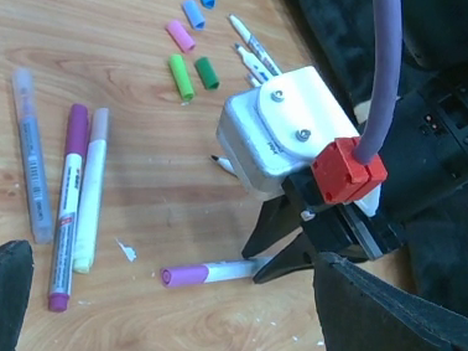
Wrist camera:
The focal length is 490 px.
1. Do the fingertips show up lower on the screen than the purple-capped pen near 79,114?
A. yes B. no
A. yes
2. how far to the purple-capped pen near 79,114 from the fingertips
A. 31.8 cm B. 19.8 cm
B. 19.8 cm
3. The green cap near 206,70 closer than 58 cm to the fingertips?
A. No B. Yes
B. Yes
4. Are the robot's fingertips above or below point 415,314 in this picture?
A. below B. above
B. above
